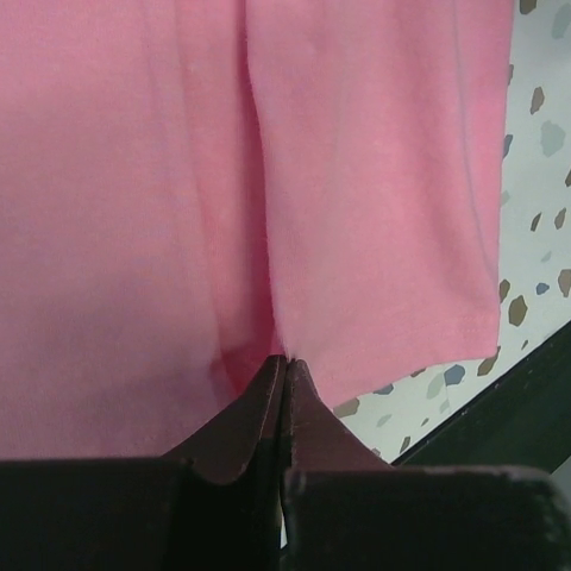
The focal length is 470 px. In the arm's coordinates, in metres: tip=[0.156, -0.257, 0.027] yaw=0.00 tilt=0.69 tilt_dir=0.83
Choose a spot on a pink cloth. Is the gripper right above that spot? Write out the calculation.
Pink cloth: pixel (179, 189)
Spot straight below the gripper: (272, 352)
Error right in the image ~ -0.027 m
Error up in the image ~ 0.055 m
Image right, in the arm's axes = (cos(yaw), sin(yaw)) = (cos(0.00), sin(0.00)) = (1.000, 0.000)
Image up, in the arm's axes = (-sin(yaw), cos(yaw)) = (0.000, 1.000)
Move = error right * image right + error up * image up = -0.027 * (1.000, 0.000) + 0.055 * (0.000, 1.000) = (-0.027, 0.055) m
New position = tip + move = (0.156, -0.257) + (-0.027, 0.055) = (0.129, -0.202) m
Distance to move = sqrt((-0.027)**2 + 0.055**2) = 0.061 m
Lined up (within 0.02 m)? 0.061 >= 0.02, so no
